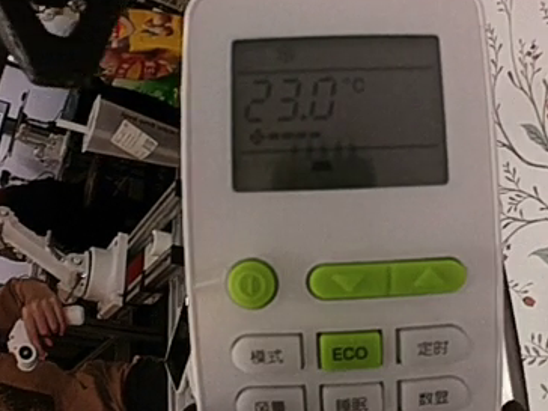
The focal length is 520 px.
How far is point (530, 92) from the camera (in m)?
0.33
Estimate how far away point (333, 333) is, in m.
0.09
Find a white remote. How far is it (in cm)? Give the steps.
Pixel: (344, 268)
Edges: (187, 260), (500, 249)
Size in pixels = √((500 − 187)² + (260 − 249)²) = 313 px
Physical size ≈ 5.4 cm
Distance = focal length × physical size ÷ size in pixels = 520 × 5.4 ÷ 313 = 9.0 cm
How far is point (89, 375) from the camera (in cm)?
91.1
